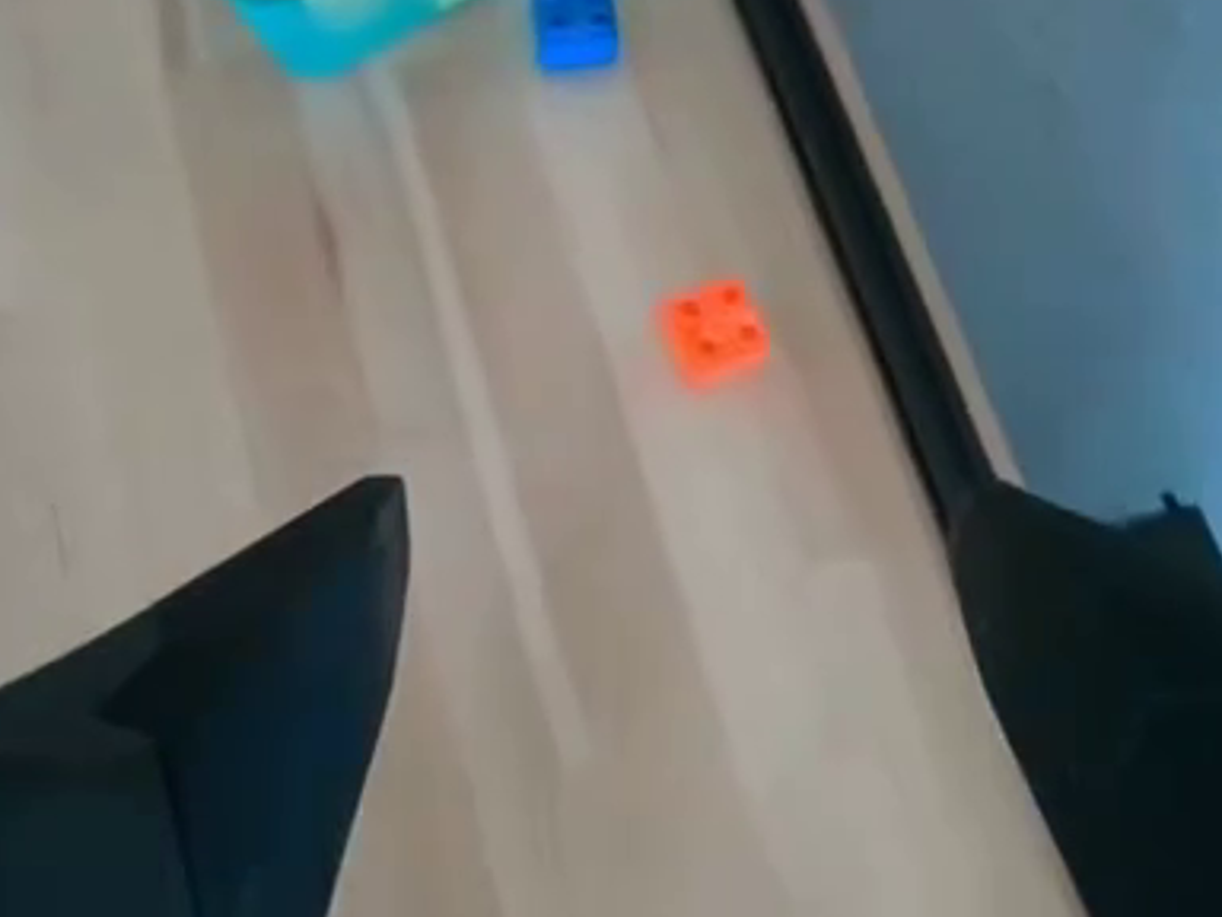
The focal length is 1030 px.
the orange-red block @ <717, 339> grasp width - 3.6 cm
